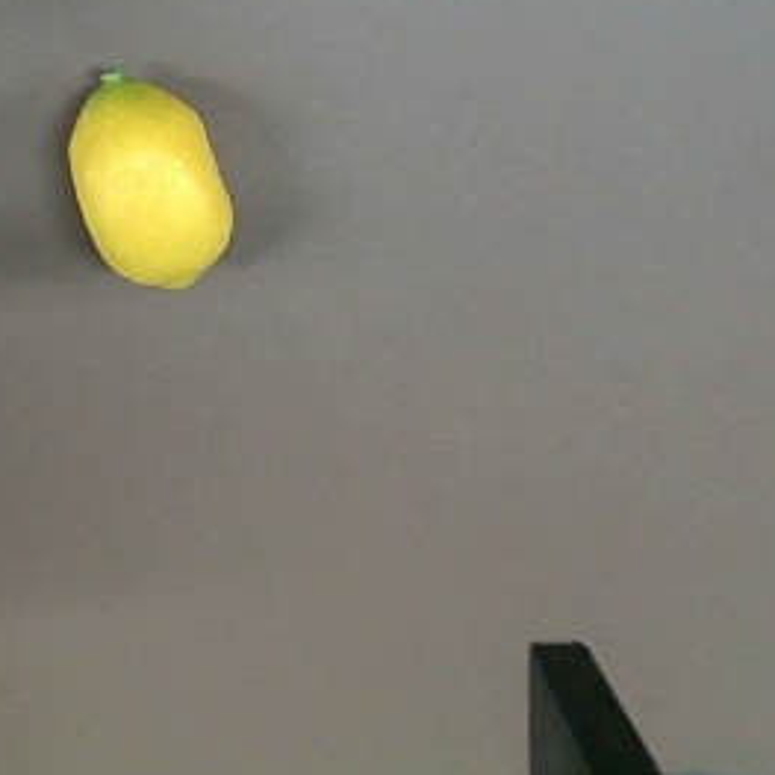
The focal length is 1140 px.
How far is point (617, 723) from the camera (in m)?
0.126
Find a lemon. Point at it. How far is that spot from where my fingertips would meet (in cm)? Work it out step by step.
Where the fingertips would meet: pixel (196, 661), depth ≈ 16.4 cm
Lemon: pixel (151, 190), depth ≈ 44.6 cm
Ahead = object depth − fingertip depth = 44.6 − 16.4 = 28.2 cm
Right of the fingertips ≈ -3.6 cm
Down from the fingertips ≈ -8.2 cm
Distance = √(ahead² + right² + down²) = √(28.2² + (-3.6)² + (-8.2)²) = 29.6 cm
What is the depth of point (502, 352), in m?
0.539
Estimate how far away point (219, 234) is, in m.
0.462
